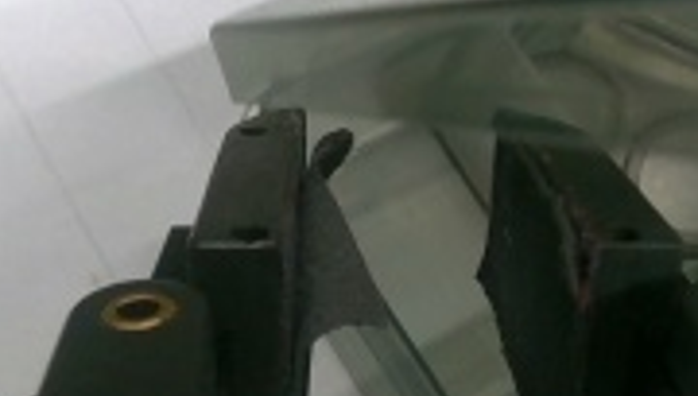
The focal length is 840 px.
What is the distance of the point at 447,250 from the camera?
0.180 meters

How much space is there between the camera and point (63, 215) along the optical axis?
0.166m

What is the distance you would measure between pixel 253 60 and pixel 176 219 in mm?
36

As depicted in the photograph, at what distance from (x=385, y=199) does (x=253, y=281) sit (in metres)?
0.103

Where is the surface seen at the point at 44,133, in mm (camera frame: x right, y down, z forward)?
(-62, -13, 172)

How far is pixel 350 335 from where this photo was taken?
16.4 cm

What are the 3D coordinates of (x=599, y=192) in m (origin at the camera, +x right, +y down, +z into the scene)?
(0.026, -0.001, 0.089)

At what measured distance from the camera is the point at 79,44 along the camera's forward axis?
18.1cm

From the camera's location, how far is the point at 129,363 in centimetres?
6.9

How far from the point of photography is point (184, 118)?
0.589 feet

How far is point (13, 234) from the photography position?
16.3 centimetres

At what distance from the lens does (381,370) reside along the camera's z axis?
16.5 centimetres

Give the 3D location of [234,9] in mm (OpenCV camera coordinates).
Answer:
(-26, -42, 192)

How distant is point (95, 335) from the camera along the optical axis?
7.3 centimetres
